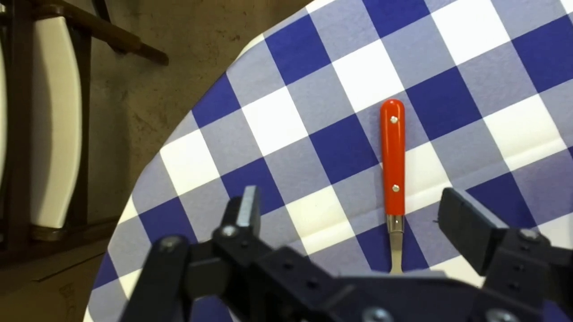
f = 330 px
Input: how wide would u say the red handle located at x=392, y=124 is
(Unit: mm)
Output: 16 millimeters
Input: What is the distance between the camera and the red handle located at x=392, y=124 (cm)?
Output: 24.0 centimeters
